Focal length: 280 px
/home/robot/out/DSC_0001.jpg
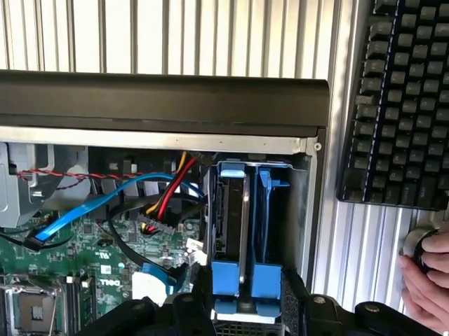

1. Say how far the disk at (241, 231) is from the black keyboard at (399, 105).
24 cm.
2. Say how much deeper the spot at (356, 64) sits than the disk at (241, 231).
12 cm.
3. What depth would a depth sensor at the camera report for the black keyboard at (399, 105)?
30 cm.
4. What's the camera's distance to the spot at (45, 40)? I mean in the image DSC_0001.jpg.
34 cm.
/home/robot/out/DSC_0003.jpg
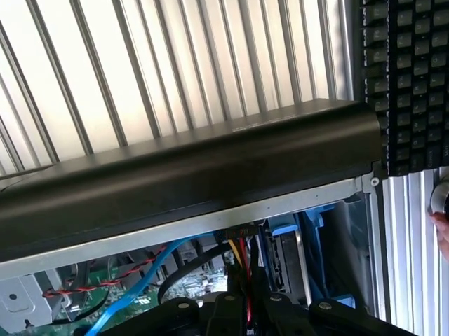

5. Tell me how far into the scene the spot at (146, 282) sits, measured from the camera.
20 cm.
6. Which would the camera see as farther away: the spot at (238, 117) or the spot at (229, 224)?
The spot at (238, 117).
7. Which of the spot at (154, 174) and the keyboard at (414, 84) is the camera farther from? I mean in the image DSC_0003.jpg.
The keyboard at (414, 84).
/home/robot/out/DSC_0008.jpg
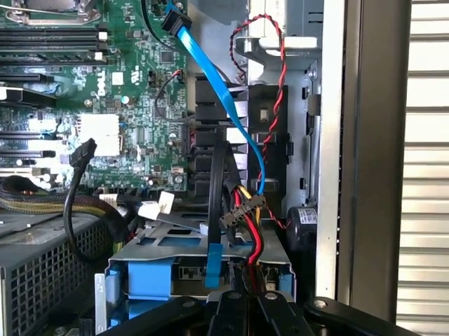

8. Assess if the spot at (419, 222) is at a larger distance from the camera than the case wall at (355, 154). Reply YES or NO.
YES.
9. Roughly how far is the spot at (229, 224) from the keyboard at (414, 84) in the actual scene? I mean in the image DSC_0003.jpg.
26 cm.
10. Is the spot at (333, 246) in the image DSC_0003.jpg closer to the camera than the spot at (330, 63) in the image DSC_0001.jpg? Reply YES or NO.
YES.
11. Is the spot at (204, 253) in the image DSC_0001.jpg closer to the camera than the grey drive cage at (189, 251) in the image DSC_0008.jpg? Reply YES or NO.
NO.
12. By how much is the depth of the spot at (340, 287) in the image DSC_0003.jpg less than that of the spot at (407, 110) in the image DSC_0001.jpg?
9 cm.
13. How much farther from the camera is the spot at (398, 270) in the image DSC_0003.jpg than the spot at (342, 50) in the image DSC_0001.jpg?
6 cm.
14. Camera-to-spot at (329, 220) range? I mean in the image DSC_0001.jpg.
36 cm.
